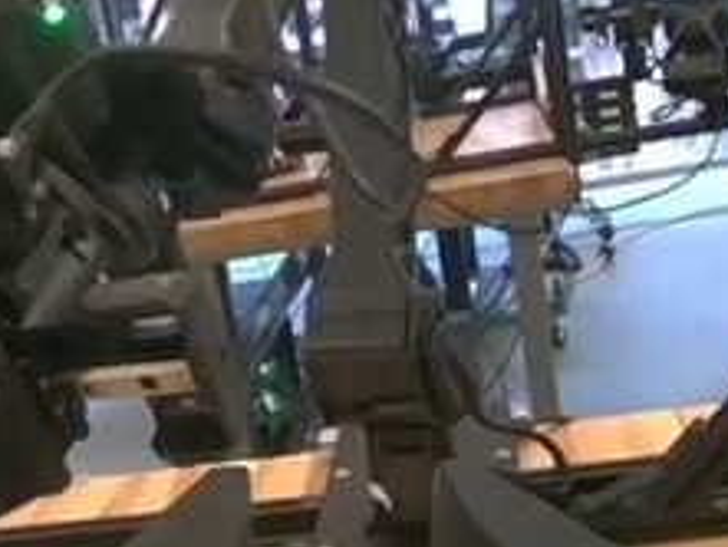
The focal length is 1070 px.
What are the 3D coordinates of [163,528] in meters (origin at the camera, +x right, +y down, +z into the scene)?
(-0.017, 0.021, 0.087)

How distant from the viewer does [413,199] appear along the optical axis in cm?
61.0

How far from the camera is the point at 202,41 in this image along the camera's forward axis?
456 millimetres

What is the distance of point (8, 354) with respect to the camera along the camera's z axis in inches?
11.60

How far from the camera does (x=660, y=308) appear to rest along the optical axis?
356.7 cm

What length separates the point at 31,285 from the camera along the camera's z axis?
1.051 ft

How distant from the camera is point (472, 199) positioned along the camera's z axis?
1.830 m

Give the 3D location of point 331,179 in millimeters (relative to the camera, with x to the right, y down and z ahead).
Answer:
(-21, -53, 611)

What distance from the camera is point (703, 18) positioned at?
1900 mm

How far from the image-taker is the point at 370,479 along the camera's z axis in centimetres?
64.2

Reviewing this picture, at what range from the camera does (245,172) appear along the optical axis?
0.436m

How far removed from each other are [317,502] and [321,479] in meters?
0.045

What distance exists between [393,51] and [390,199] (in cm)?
8.6

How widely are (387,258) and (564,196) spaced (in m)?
1.289

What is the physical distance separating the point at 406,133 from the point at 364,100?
0.039m

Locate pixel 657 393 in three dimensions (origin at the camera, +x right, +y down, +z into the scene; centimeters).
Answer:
(76.6, 32.0, 290.9)

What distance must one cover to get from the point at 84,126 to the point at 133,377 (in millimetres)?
111
